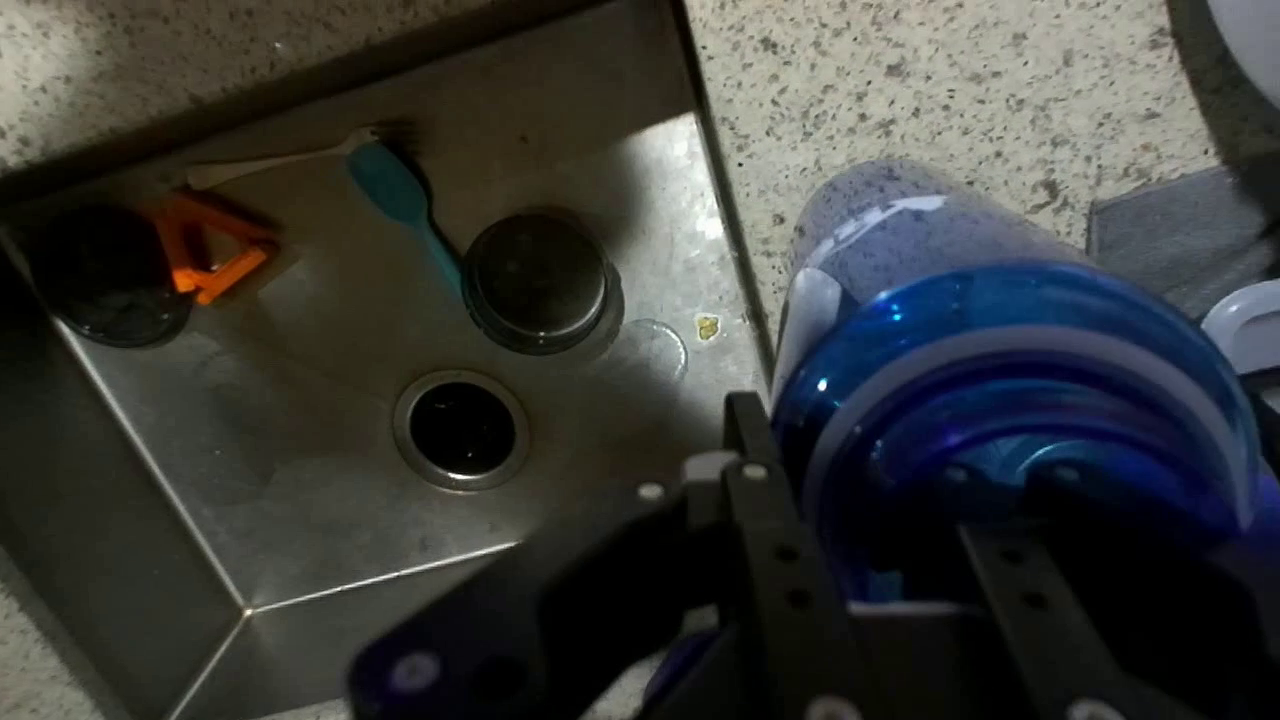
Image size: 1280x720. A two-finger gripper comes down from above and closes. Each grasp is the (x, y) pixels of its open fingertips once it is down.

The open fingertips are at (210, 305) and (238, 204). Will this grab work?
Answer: Yes

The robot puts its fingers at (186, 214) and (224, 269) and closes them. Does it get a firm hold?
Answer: No

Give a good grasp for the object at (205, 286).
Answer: [[169, 185], [239, 295]]

